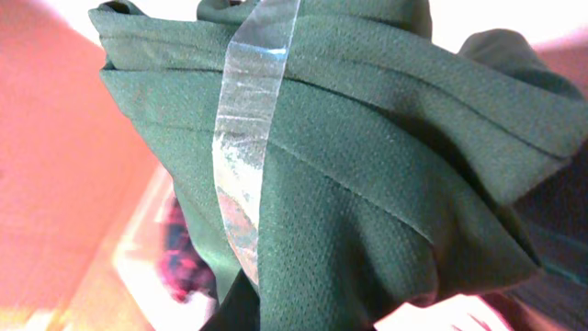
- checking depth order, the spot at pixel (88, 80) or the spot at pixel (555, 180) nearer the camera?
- The spot at pixel (555, 180)
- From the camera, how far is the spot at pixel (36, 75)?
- ~0.806 meters
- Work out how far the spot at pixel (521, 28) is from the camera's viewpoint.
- ~0.350 meters
